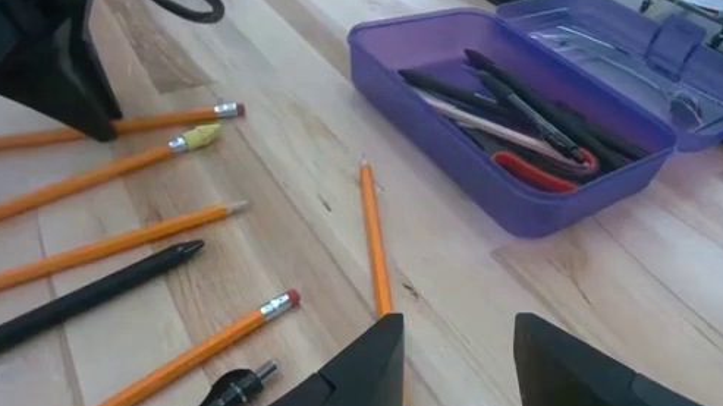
I can touch the slanting pencil at (200, 137) with my fingertips by moving 145 mm left, 18 mm up and 205 mm forward.
Only counting the approach direction, the black pen at (8, 334) is forward of the fingertip plane by 73 mm.
Aligning the fingers with the black pen at (8, 334), as seen in the wrist camera, takes a vertical move of 45 mm down.
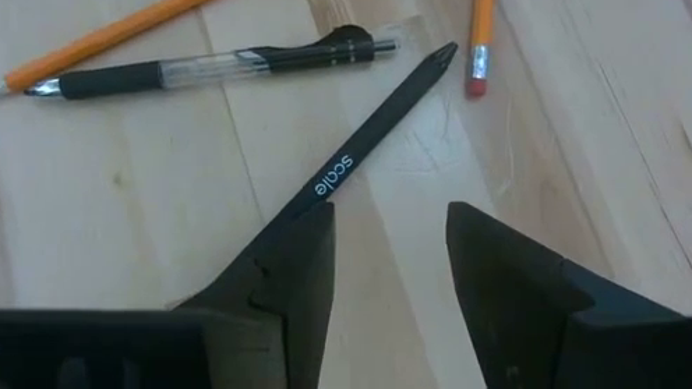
I can touch the black grip at (134, 77) with my fingertips by moving 93 mm left, 18 mm up and 75 mm forward.
Only counting the approach direction, the black pen at (334, 173) is forward of the fingertip plane by 58 mm.
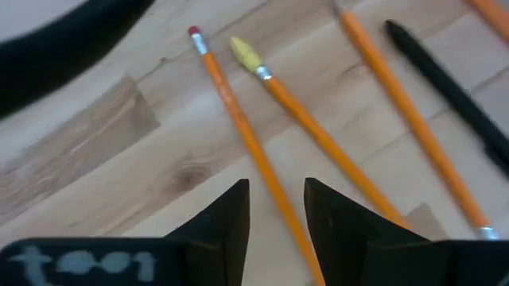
I can touch the orange pencil at (225, 91) with my fingertips by moving 30 mm left, 32 mm up and 69 mm forward.
Only counting the approach direction, the dark pen at (491, 136) is forward of the fingertip plane by 58 mm.
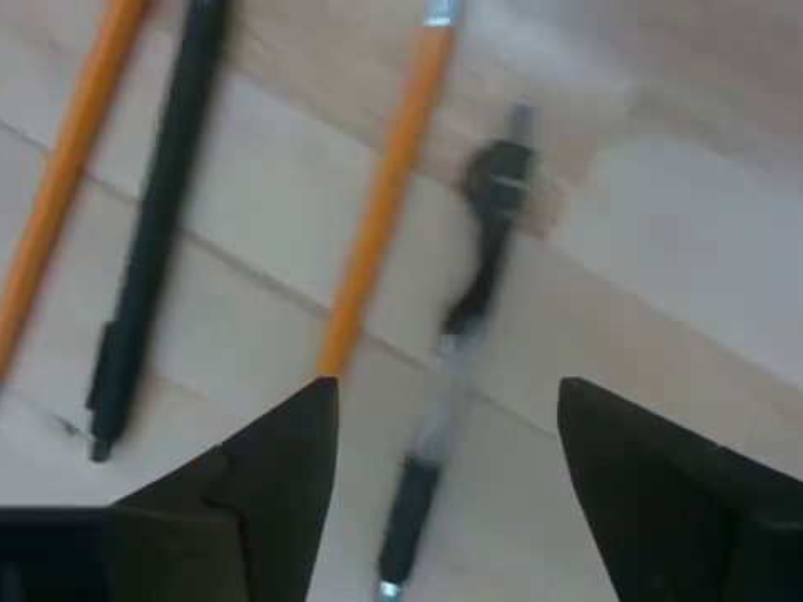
I can touch the orange pencil at (79, 116) with my fingertips by moving 98 mm left, 52 mm up and 60 mm forward.
Only counting the approach direction, the black pen at (126, 333) is forward of the fingertip plane by 45 mm.
